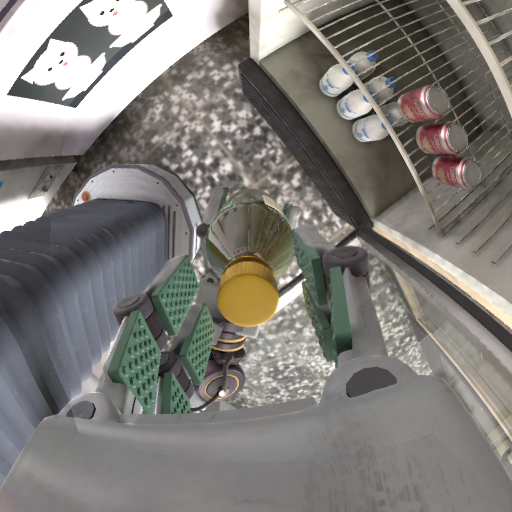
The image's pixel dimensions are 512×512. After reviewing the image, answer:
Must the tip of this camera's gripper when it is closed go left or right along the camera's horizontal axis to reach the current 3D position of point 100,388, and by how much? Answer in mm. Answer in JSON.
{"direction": "left", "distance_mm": 38}

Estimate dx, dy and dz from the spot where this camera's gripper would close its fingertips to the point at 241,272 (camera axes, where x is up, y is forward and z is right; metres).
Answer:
(0.013, -0.003, -0.004)

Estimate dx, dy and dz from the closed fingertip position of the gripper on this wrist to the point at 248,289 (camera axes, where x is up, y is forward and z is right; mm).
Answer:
(5, -3, -1)

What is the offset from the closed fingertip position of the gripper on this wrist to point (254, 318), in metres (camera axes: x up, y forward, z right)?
(-0.011, 0.003, 0.002)

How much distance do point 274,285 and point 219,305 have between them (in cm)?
2.9

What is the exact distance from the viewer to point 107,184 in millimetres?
883

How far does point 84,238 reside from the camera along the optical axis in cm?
48.8

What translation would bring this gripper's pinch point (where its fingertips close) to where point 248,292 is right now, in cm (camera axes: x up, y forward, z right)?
(0.4, -0.2, -0.1)

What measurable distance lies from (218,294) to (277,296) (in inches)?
1.13

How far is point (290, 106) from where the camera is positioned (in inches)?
28.77

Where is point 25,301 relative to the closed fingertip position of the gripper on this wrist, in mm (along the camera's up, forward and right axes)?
(-45, 145, -331)

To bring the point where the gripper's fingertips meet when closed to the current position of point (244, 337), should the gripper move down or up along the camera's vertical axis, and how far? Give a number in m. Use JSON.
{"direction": "down", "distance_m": 0.081}

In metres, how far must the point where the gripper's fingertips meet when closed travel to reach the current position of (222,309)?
0.015

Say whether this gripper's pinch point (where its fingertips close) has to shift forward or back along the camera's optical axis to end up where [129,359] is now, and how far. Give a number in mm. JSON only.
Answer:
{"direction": "back", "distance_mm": 64}

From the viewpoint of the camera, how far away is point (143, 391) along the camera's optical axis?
0.063 meters

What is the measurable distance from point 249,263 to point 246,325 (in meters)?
0.032

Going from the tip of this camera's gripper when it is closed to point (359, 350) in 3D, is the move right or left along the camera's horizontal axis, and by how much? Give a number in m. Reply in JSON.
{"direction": "right", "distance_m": 0.025}

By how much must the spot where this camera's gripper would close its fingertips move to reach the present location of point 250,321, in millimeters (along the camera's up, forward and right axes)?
(-12, 4, 0)

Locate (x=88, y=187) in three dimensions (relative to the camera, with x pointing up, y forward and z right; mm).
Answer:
(276, 882, -674)

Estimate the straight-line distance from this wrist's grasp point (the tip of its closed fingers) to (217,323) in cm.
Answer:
16.1
